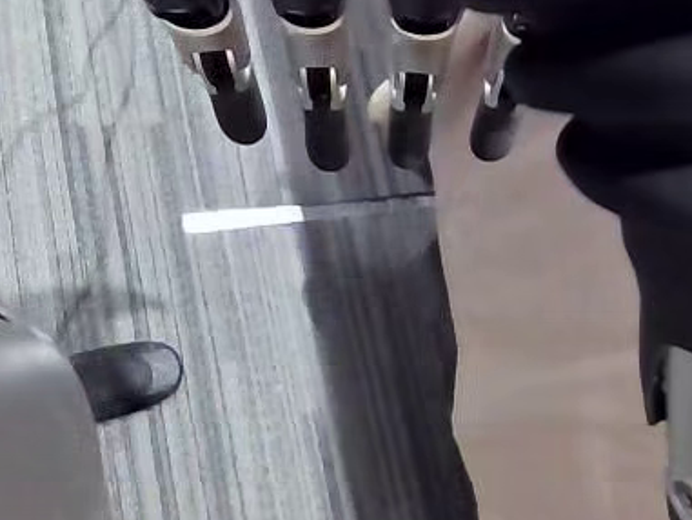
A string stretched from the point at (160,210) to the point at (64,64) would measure 19.0 cm.
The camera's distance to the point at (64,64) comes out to 64.5 cm.
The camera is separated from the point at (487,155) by 17.1 cm.
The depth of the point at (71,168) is 62.2 cm.
